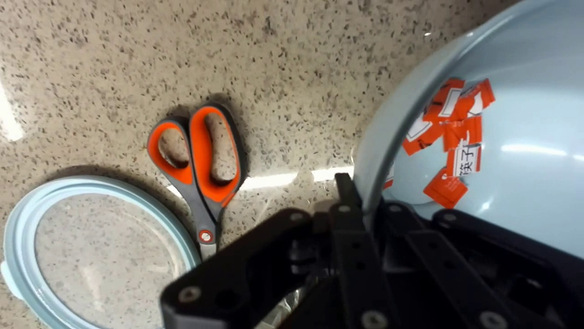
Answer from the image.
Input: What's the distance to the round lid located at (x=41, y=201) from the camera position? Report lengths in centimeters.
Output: The depth is 29.1 cm.
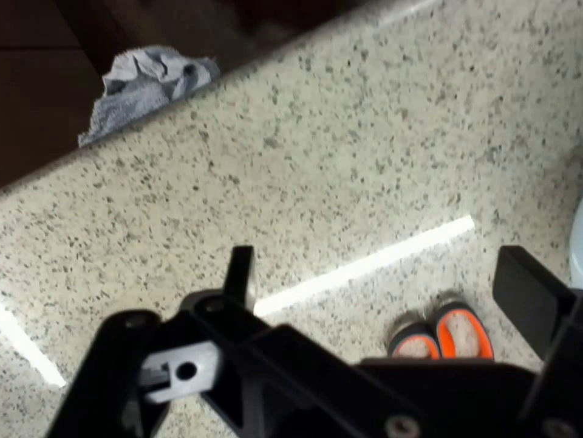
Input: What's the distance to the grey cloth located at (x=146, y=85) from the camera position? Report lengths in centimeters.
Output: The depth is 35.8 cm.
